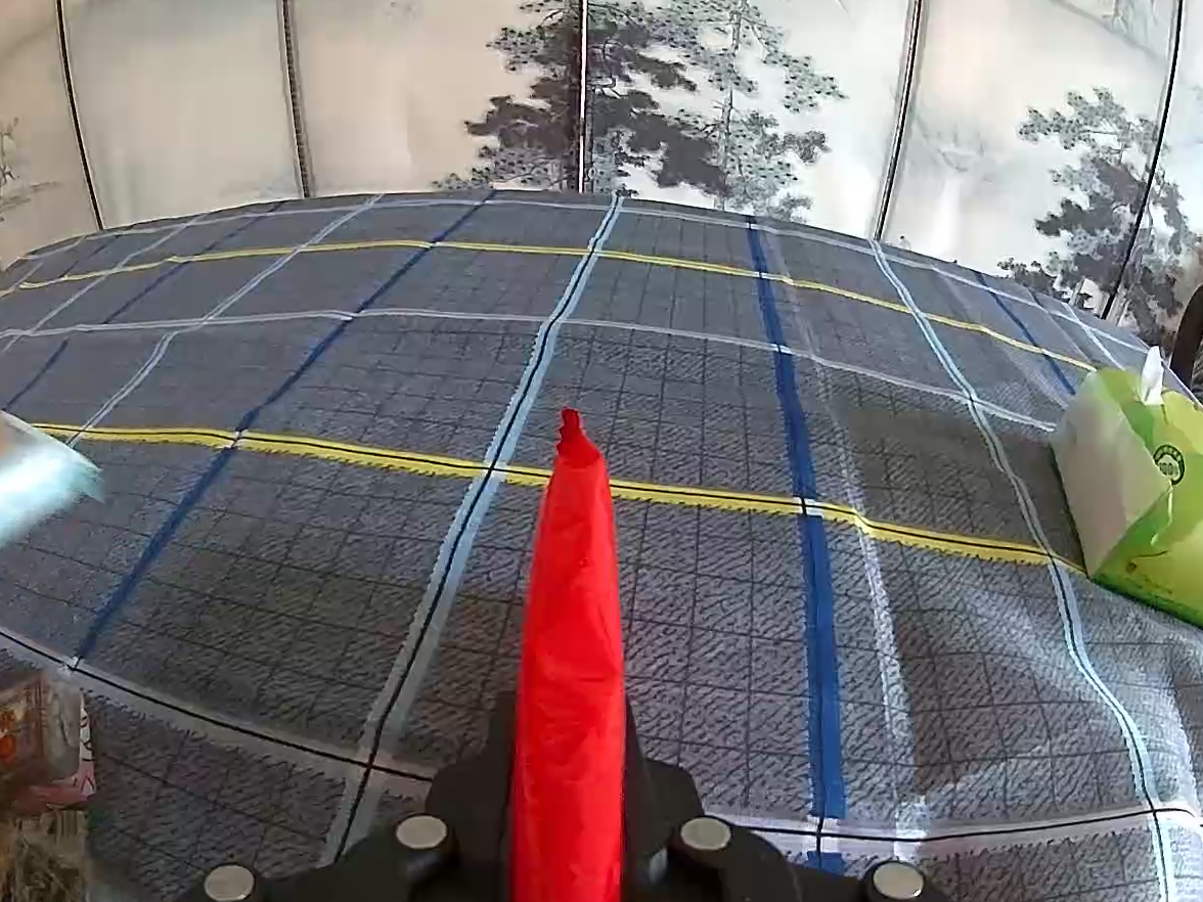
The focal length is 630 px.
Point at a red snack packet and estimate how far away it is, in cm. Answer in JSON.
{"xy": [568, 712], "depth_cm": 8.6}
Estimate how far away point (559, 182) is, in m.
0.834
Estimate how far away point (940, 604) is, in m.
0.167
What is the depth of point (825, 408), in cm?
23.9
